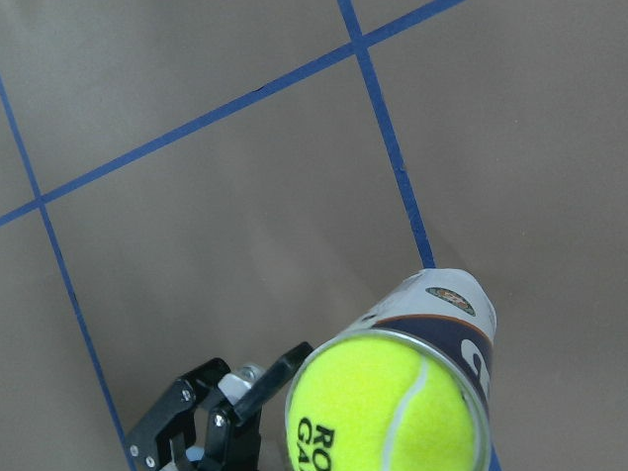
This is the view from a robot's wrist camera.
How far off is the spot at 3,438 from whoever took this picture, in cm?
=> Roughly 62.4 cm
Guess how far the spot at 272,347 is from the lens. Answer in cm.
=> Roughly 43.6 cm
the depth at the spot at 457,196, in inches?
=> Roughly 13.8 in
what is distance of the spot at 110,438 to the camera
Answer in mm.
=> Roughly 541 mm
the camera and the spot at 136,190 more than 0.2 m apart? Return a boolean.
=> True
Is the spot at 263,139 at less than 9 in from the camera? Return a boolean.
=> False
